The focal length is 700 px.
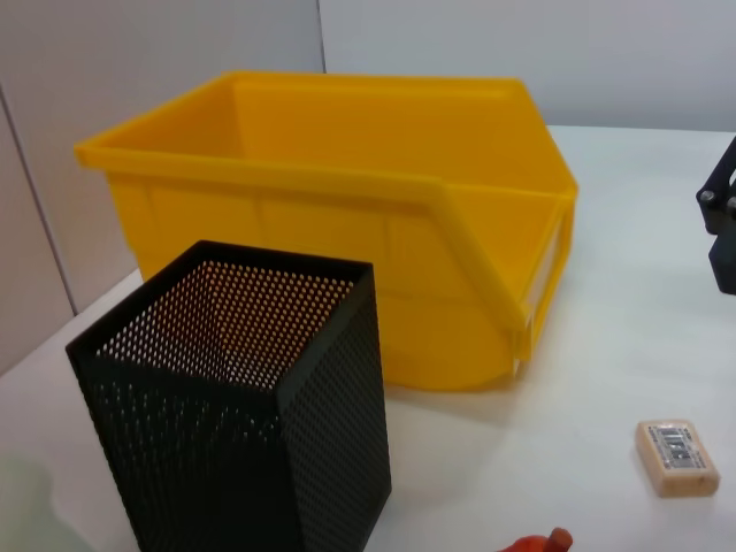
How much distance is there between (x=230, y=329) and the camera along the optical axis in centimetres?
27.7

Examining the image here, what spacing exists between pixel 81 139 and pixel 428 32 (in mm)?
383

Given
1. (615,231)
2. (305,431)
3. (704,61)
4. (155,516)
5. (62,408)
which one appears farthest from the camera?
(704,61)

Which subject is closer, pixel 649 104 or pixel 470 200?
pixel 470 200

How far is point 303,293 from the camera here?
254mm

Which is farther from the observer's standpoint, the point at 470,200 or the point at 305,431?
the point at 470,200

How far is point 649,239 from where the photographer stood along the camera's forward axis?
45.8cm

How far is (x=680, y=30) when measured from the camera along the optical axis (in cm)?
61.6

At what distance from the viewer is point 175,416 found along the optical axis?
20.2cm

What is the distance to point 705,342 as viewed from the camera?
1.185 ft

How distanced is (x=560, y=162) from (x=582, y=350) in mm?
100

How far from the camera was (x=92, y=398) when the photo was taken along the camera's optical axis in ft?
0.702

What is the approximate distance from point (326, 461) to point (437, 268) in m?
0.104

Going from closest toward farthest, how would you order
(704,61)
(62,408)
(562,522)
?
(562,522), (62,408), (704,61)

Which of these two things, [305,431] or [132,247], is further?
[132,247]

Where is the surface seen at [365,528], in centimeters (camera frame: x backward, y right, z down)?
(-26.7, 0.2, 9.5)

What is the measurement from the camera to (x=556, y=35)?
0.648 meters

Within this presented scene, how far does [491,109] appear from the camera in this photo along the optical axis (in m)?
0.375

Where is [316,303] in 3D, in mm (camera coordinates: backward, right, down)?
(-253, -16, 9)

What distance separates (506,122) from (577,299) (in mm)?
110

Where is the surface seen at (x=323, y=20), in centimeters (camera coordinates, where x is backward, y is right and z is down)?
(-70.3, -3.7, -25.9)

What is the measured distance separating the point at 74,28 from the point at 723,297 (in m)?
0.397

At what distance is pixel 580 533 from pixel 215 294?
6.52 inches
